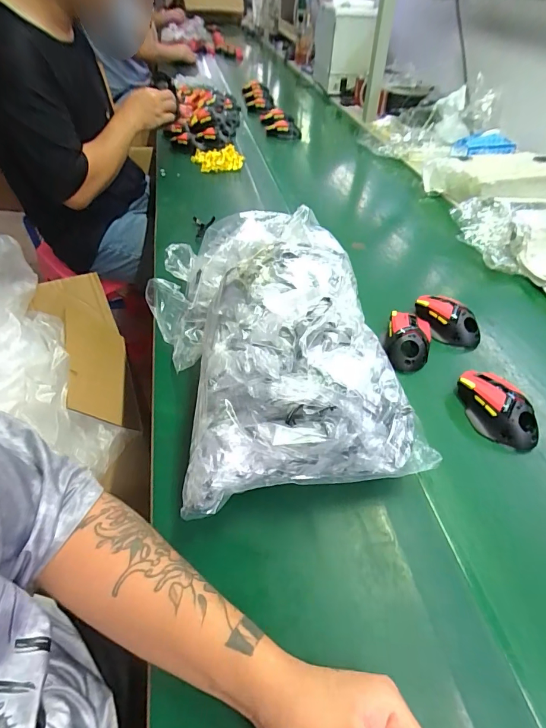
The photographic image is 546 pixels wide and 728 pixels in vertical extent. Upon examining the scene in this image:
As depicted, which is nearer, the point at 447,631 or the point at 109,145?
the point at 447,631

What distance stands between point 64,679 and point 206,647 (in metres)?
0.158

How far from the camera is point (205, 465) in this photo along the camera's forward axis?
377mm

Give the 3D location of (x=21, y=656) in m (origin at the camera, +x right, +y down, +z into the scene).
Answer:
(-0.191, 0.222, 0.294)

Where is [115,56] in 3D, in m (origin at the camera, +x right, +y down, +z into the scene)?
(-0.631, -1.231, 1.550)

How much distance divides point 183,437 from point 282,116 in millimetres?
1132

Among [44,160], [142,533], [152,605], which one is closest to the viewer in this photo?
[152,605]

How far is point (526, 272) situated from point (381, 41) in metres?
0.818

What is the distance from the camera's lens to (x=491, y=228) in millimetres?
725

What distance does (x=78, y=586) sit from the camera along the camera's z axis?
0.329 metres

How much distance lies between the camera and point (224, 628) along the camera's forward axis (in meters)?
0.301

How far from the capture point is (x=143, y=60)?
1.651 meters

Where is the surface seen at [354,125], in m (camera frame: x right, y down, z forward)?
(0.264, -0.770, 1.250)

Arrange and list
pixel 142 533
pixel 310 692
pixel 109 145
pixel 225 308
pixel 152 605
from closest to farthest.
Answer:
pixel 310 692 → pixel 152 605 → pixel 142 533 → pixel 225 308 → pixel 109 145

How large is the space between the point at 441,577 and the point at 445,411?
0.214m

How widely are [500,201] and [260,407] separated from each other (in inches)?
26.42

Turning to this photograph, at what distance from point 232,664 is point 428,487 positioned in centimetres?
28.1

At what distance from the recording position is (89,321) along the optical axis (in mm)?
1012

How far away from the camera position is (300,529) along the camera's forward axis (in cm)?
41.5

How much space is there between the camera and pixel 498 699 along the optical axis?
0.314 m

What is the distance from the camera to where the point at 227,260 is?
582mm

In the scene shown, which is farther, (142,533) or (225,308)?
(225,308)

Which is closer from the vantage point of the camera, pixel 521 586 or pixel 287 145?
pixel 521 586
